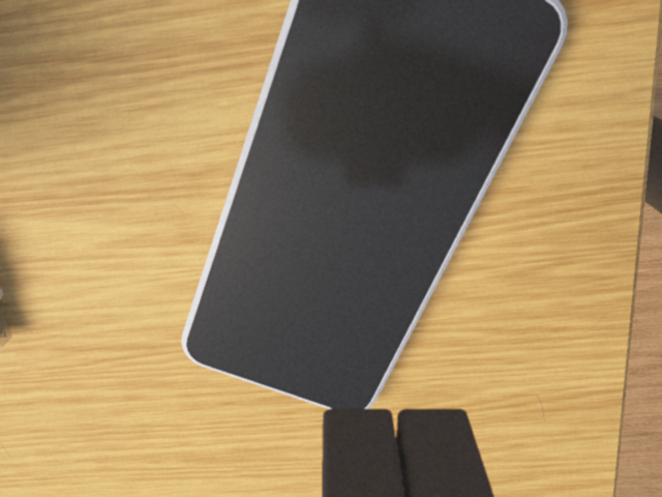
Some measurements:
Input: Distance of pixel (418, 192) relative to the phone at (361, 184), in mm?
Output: 17
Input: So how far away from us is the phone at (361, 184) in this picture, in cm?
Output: 16.8
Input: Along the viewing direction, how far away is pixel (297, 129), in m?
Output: 0.163
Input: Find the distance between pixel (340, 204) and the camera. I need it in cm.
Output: 17.1
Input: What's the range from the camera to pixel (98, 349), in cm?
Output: 20.7
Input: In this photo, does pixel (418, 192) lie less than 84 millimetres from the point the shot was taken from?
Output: no
